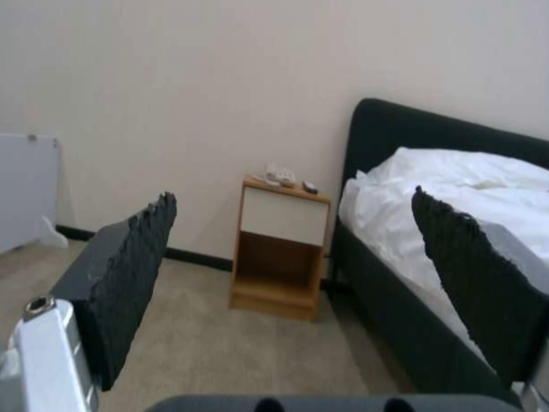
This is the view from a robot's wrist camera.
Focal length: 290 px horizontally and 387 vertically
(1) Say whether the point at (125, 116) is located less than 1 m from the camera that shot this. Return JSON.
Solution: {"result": false}
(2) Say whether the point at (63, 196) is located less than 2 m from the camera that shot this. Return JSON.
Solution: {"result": true}
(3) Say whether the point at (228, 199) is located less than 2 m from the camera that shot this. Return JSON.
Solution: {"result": true}
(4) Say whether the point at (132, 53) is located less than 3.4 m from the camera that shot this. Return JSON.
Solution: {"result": true}
